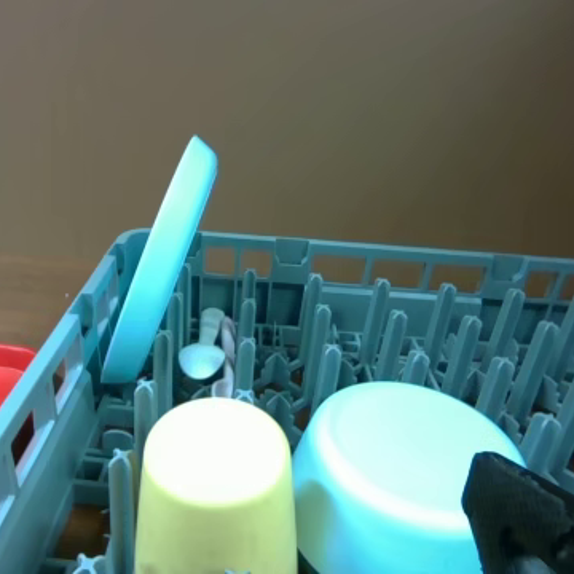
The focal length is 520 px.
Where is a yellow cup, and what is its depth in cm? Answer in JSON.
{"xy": [211, 477], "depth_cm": 19.1}
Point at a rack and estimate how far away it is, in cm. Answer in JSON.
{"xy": [48, 383], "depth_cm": 28.0}
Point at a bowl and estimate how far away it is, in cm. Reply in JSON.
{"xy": [401, 469], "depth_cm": 22.6}
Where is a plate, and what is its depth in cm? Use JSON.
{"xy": [158, 262], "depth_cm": 29.3}
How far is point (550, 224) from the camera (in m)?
0.586
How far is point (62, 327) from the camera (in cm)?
31.3
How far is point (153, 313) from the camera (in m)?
0.299
